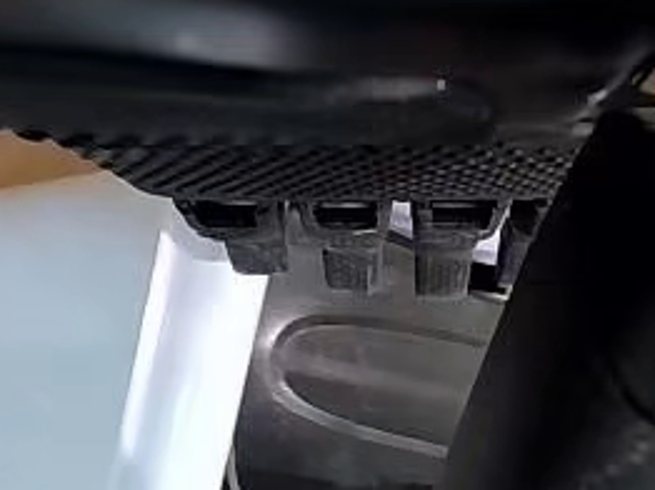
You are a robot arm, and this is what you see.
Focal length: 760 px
What's the z-distance of the spot at pixel [631, 461] from the camera? Use inches. 2.6
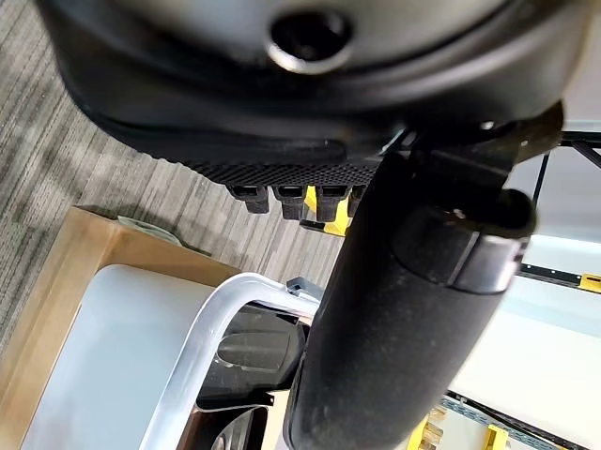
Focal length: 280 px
What's the z-distance of the spot at pixel [85, 142] from the camera? Use inches. 19.6
